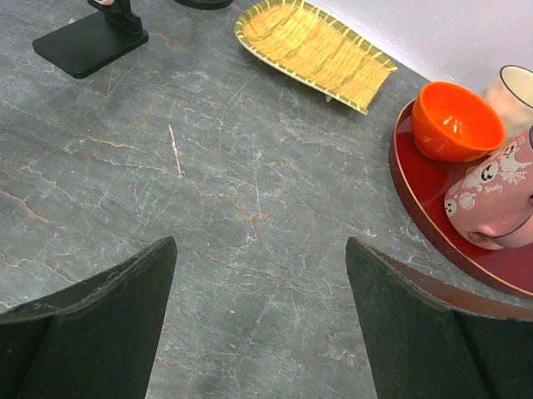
How far do the fingertips need to slide left or right to match up with the yellow woven tray at 291,35? -> right by 4.4 centimeters
Which is the closer one to the gripper tips, the red tray at 422,179 or the orange bowl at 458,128? -> the red tray
Would the yellow woven tray at 291,35 remain out ahead of the end effector after it moves 20 centimeters forward? -> yes
